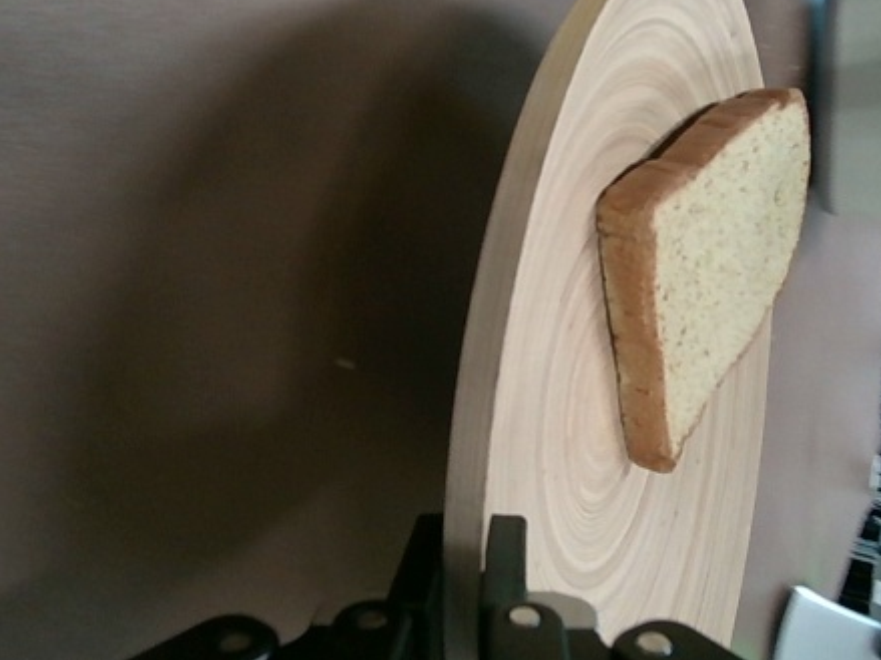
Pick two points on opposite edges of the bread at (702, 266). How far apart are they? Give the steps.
Actual size: about 11.5 cm
Edges: (702, 109), (702, 414)
Apparent size = 414 - 109 = 305 px
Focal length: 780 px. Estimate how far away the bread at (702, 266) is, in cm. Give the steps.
Distance = focal length * actual size / apparent size = 780 * 11.5 / 305 = 29.4 cm
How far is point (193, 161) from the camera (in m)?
0.175
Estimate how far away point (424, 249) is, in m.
0.245
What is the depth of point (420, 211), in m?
0.243
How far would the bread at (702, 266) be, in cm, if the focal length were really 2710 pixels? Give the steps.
Distance = focal length * actual size / apparent size = 2710 * 11.5 / 305 = 102.2 cm
